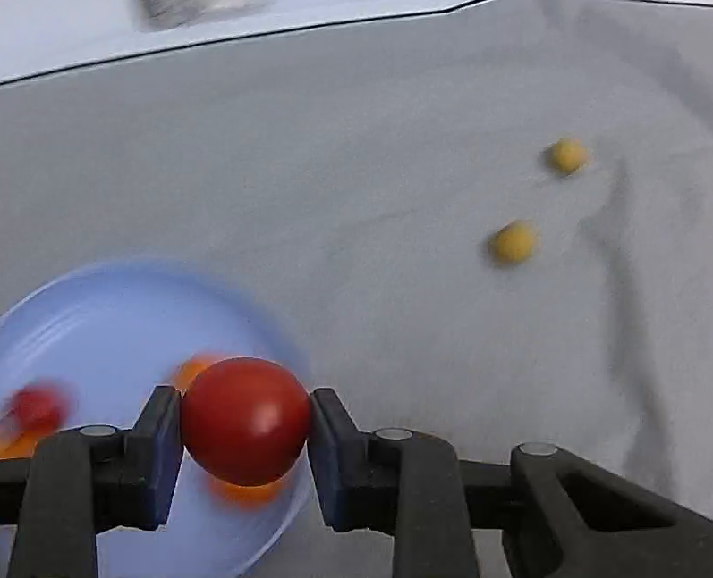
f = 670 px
Next, the distance between the spot at (213,26) and the spot at (354,84).
A. 5.3 in
B. 10.2 in
Answer:
A
Next, the distance between the spot at (55,566) and the spot at (397,446).
A. 4.6 in
B. 1.2 in
C. 2.4 in
D. 0.6 in
Answer:
C
Next, the distance between the spot at (263,264) and the spot at (29,111).
A. 9.0 in
B. 14.9 in
Answer:
A
Is the spot at (55,566) farther from the camera than the spot at (397,446), or is it the other way around?
A. the spot at (397,446)
B. the spot at (55,566)
Answer:
A
How far from the camera would you say the spot at (670,188) is?
A. 9.1 in
B. 77.7 in
C. 18.7 in
D. 38.1 in
Answer:
C
Identify whichever of the spot at (29,111) and the spot at (213,26) lies farther from the camera.
A. the spot at (213,26)
B. the spot at (29,111)
Answer:
A
Is the separation between the spot at (263,264) and the camera under 8 in?
A. No
B. Yes
Answer:
A
Distance of the spot at (354,84) from the lens?
A. 19.6 in
B. 5.2 in
C. 10.1 in
Answer:
A
